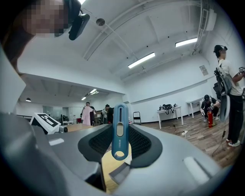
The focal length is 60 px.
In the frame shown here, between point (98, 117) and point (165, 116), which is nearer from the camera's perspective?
point (165, 116)

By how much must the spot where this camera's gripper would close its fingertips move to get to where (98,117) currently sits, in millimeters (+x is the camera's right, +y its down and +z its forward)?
(-2147, 1966, 4911)

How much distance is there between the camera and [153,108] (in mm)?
2735

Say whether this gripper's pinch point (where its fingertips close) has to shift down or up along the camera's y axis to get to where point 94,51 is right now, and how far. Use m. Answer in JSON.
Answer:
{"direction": "up", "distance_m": 1.616}

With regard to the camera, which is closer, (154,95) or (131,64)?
(131,64)

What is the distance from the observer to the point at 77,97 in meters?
4.94

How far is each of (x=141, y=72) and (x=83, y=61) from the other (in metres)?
2.82

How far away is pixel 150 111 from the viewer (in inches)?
111.09

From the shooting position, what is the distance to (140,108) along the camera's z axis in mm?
3175

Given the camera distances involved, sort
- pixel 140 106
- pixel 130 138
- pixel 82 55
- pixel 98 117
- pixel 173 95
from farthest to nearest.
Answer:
pixel 98 117
pixel 140 106
pixel 173 95
pixel 82 55
pixel 130 138

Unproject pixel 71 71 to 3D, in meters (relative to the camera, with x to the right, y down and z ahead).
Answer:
(-1.541, -0.740, 1.366)

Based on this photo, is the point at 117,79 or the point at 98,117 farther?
the point at 98,117

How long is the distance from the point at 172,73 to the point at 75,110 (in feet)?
25.54

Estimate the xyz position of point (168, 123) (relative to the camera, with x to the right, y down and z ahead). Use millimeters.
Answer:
(2006, 1180, 1919)

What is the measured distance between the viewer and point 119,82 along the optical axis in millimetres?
3252

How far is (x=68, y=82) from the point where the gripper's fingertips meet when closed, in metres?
2.00

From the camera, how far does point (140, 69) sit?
286.7 cm

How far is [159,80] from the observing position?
257.6cm

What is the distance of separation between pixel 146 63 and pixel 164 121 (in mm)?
2998

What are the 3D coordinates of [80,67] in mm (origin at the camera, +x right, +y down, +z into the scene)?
(-1415, -964, 1635)

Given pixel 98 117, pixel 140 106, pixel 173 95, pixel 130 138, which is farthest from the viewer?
pixel 98 117

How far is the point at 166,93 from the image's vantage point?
235.5 cm

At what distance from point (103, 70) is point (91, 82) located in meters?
0.92

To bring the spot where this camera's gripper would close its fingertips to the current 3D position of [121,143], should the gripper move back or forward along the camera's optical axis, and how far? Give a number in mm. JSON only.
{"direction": "back", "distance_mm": 21}

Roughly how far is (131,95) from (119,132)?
3431 mm

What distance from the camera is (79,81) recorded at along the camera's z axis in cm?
155.5

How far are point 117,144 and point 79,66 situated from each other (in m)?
2.37
